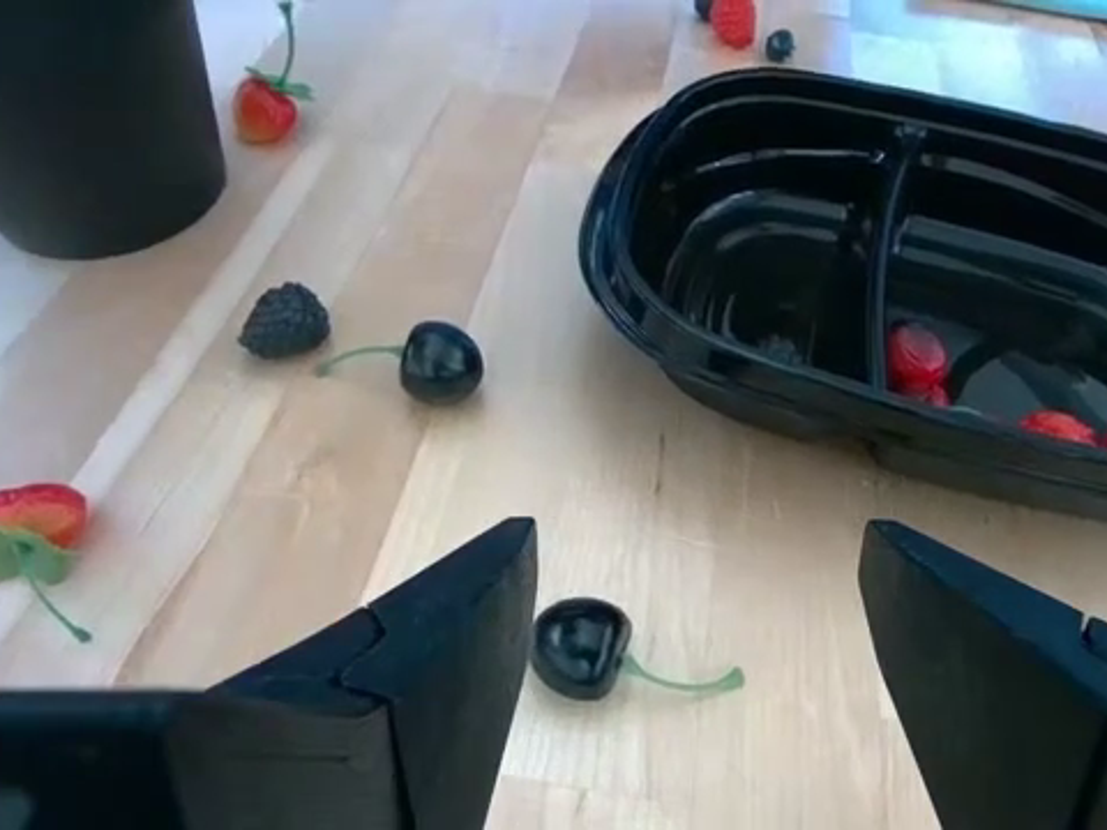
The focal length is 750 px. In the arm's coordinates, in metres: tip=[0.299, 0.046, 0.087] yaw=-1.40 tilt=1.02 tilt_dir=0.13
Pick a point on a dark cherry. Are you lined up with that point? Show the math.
Dark cherry: pixel (580, 646)
Where the gripper would land if it went straight down: (651, 739)
Offset right in the image ≈ -0.018 m
Offset up in the image ≈ 0.016 m
Image right, in the arm's axes = (cos(yaw), sin(yaw)) = (cos(-1.40), sin(-1.40)) = (0.170, -0.985)
Image up, in the arm's axes = (-sin(yaw), cos(yaw)) = (0.985, 0.170)
Move = offset right × image right + offset up × image up = -0.018 × (0.170, -0.985) + 0.016 × (0.985, 0.170) = (0.013, 0.020) m
New position = tip + move = (0.299, 0.046) + (0.013, 0.020) = (0.312, 0.066) m
Distance to move = √(0.013² + 0.020²) = 0.024 m
Lined up (within 0.02 m)? 0.024 ≥ 0.02, so no
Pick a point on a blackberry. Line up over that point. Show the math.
Blackberry: pixel (287, 321)
Where the gripper would land if it went straight down: (651, 739)
Offset right in the image ≈ -0.116 m
Offset up in the image ≈ 0.117 m
Image right, in the arm's axes = (cos(yaw), sin(yaw)) = (cos(-1.40), sin(-1.40)) = (0.170, -0.985)
Image up, in the arm's axes = (-sin(yaw), cos(yaw)) = (0.985, 0.170)
Move = offset right × image right + offset up × image up = -0.116 × (0.170, -0.985) + 0.117 × (0.985, 0.170) = (0.096, 0.134) m
New position = tip + move = (0.299, 0.046) + (0.096, 0.134) = (0.395, 0.180) m
Distance to move = √(0.096² + 0.134²) = 0.165 m
Lined up already (within 0.02 m)? 0.165 ≥ 0.02, so no
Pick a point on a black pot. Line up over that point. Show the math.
Black pot: pixel (51, 116)
Where the gripper would land if it went straight down: (651, 739)
Offset right in the image ≈ -0.180 m
Offset up in the image ≈ 0.151 m
Image right, in the arm's axes = (cos(yaw), sin(yaw)) = (cos(-1.40), sin(-1.40)) = (0.170, -0.985)
Image up, in the arm's axes = (-sin(yaw), cos(yaw)) = (0.985, 0.170)
Move = offset right × image right + offset up × image up = -0.180 × (0.170, -0.985) + 0.151 × (0.985, 0.170) = (0.118, 0.203) m
New position = tip + move = (0.299, 0.046) + (0.118, 0.203) = (0.417, 0.249) m
Distance to move = √(0.118² + 0.203²) = 0.235 m
Lined up already (within 0.02 m)? 0.235 ≥ 0.02, so no
